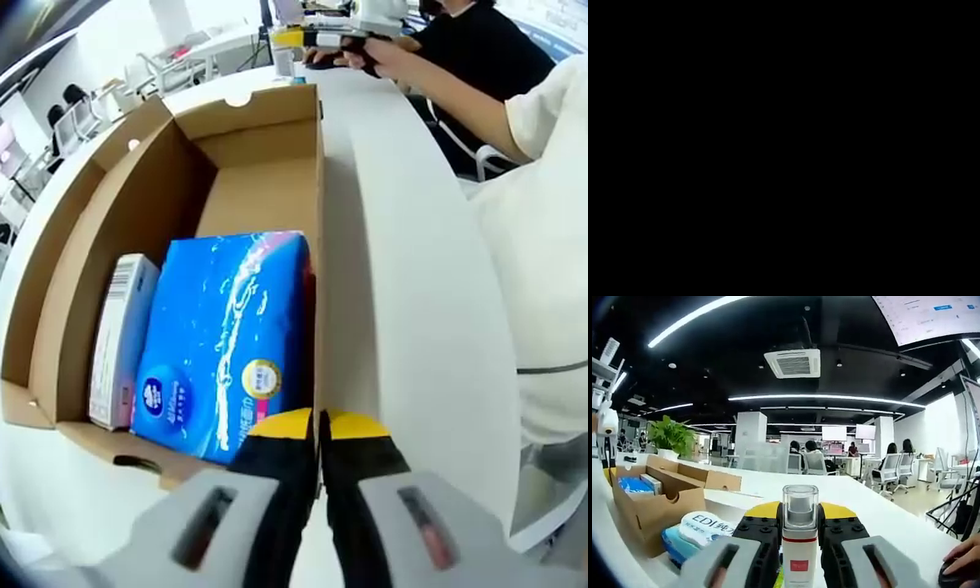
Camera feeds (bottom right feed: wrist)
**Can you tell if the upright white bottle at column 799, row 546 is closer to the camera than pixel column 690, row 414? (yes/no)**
Yes.

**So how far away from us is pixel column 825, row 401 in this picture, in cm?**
447.7 cm.

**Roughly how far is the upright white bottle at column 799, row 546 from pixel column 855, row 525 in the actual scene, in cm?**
4.7 cm.

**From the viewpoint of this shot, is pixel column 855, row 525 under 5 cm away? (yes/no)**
No.

